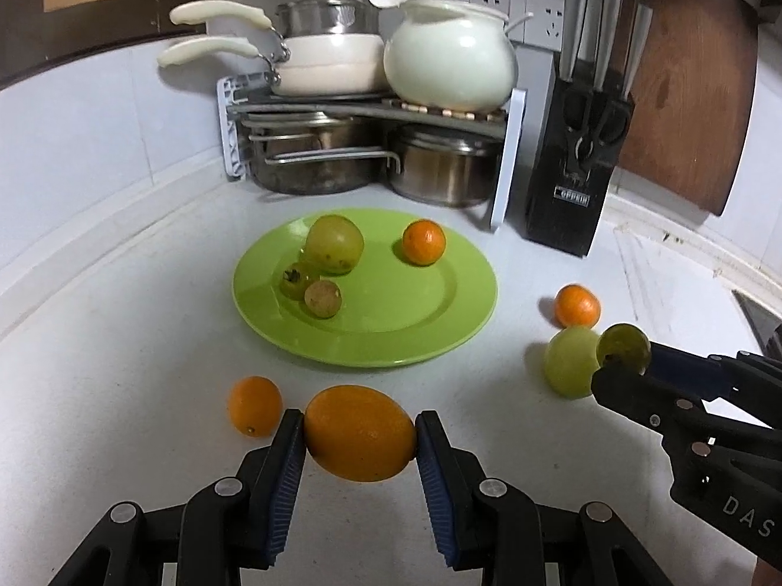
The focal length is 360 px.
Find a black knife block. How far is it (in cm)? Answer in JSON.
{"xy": [565, 189], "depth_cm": 33.2}
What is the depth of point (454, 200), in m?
0.433
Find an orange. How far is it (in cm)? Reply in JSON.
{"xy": [359, 434], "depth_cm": 10.3}
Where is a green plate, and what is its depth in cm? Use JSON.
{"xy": [401, 312], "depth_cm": 28.0}
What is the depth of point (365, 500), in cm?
17.5
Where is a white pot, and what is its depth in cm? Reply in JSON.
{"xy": [451, 56], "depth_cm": 27.7}
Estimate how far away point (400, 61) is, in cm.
30.6
